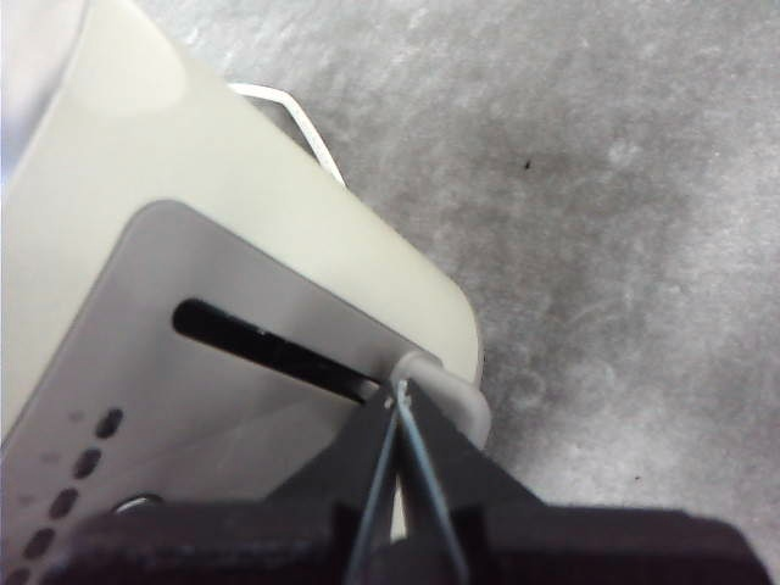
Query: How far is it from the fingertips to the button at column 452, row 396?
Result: 2.5 cm.
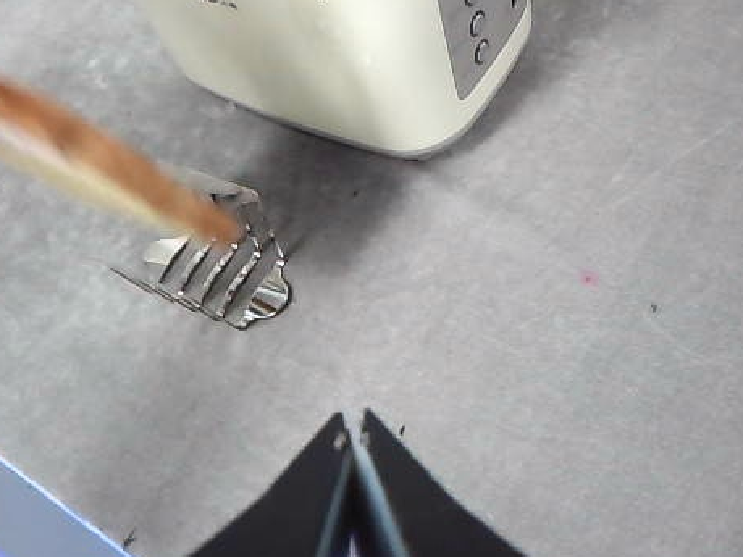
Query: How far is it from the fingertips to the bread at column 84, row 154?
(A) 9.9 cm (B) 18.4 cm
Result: B
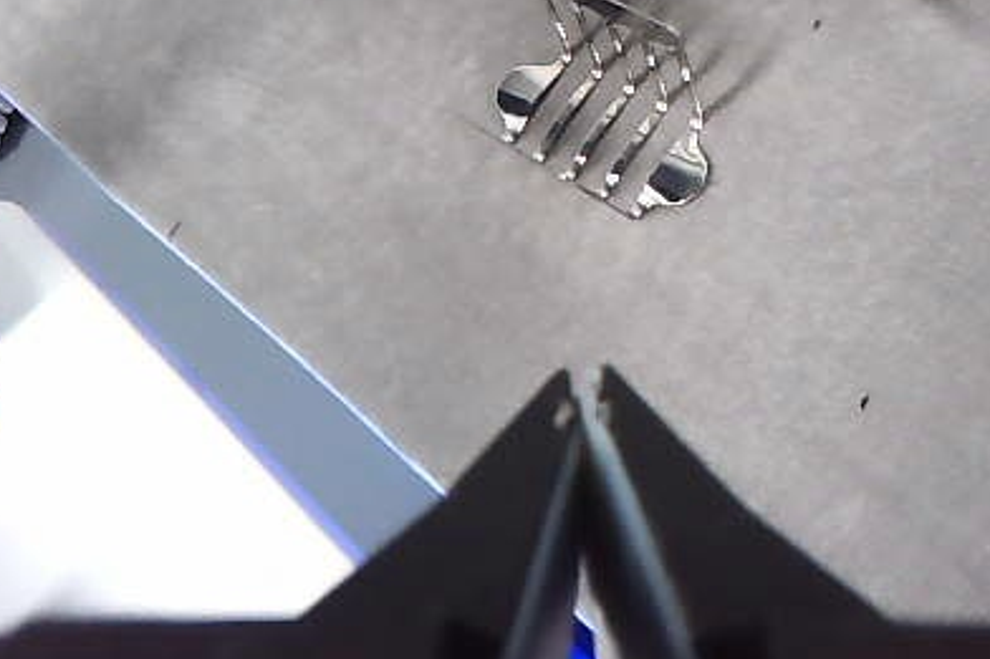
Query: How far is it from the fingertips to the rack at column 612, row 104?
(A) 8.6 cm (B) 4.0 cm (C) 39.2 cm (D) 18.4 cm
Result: C
